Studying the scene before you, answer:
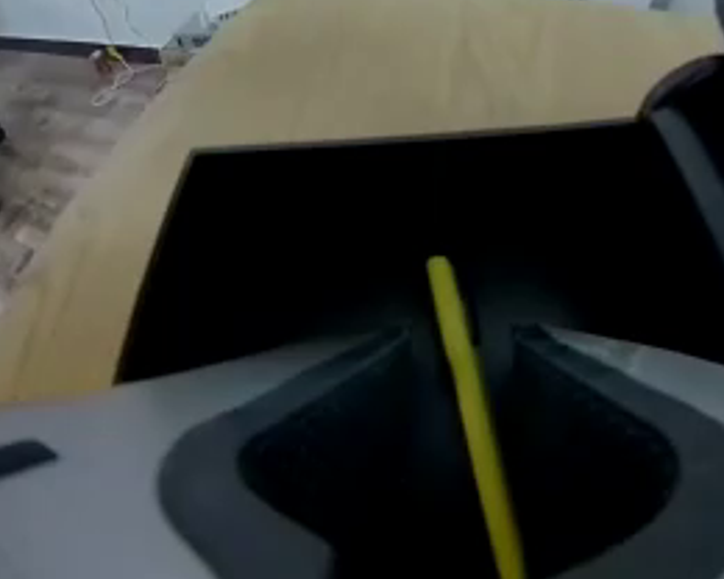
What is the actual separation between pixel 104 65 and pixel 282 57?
1569 millimetres

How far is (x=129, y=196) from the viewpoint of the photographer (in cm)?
18.0

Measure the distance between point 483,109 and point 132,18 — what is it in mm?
1550

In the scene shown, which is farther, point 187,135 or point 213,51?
point 213,51

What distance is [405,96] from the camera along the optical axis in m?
0.18

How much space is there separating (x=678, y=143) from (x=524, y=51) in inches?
5.86

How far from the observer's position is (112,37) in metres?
1.31

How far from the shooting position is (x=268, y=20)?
0.23m

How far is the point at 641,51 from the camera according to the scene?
6.89 inches

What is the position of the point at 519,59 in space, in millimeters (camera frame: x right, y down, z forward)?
(81, -117, 185)

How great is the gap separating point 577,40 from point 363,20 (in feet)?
0.43

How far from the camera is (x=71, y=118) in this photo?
1.26 m

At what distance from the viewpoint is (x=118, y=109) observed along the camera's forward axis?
48.87 inches

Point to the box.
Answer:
(377,212)

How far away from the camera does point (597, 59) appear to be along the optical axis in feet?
0.58

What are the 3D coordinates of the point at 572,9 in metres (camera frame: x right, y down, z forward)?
(0.130, -0.170, 0.200)
